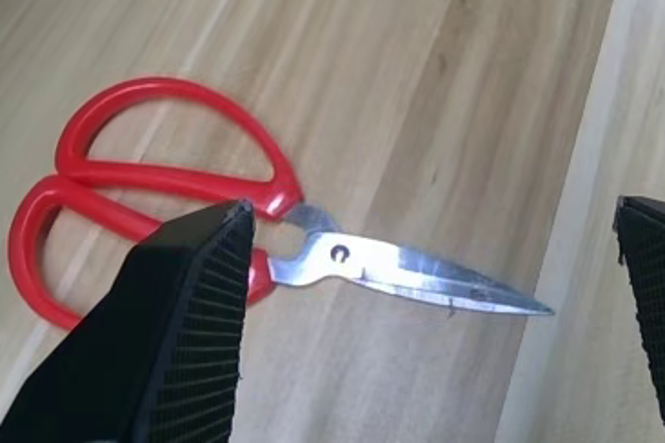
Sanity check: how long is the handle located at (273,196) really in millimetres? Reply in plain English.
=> Looks like 75 millimeters.
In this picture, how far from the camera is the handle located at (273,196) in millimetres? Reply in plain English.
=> Around 228 millimeters.
